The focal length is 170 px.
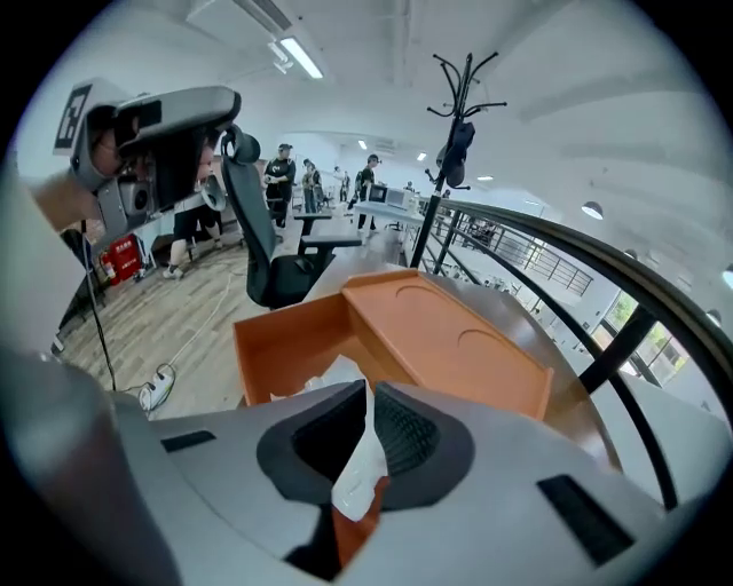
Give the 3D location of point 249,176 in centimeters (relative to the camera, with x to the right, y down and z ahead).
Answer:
(-54.9, -54.8, 60.4)

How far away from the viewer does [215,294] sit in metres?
1.330

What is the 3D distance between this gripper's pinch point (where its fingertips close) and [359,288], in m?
0.124

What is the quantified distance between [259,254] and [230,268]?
5.228ft

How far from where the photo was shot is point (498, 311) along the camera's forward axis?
396 mm

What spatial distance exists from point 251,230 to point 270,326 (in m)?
0.640

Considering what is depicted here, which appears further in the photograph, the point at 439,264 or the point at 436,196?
the point at 439,264

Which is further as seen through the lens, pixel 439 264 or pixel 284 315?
pixel 439 264

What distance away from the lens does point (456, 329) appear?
0.588 feet

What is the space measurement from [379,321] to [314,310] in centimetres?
7.7

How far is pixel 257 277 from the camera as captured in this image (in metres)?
0.708

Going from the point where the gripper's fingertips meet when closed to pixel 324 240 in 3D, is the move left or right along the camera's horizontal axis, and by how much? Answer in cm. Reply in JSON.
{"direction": "left", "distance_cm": 16.1}

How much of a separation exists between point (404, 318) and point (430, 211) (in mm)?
788

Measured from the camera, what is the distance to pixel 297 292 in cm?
77.6

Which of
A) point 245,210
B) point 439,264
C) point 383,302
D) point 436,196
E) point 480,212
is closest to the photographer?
point 383,302

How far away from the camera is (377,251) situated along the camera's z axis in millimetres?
3433

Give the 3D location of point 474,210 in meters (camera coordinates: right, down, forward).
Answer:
(0.693, -0.572, 0.970)

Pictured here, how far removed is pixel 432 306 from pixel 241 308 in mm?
1590

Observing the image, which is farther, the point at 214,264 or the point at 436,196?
the point at 214,264

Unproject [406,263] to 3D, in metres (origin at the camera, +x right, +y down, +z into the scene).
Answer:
(0.650, -0.584, 3.011)

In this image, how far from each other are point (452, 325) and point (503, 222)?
33.20 inches

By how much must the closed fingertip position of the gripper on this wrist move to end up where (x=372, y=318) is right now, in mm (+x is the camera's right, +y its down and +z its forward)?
(10, -30, 68)

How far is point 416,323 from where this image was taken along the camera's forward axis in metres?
0.179

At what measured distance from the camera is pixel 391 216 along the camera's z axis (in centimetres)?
177.4

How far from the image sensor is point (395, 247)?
381.2 cm

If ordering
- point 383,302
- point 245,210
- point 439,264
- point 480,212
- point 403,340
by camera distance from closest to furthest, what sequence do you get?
point 403,340
point 383,302
point 245,210
point 480,212
point 439,264
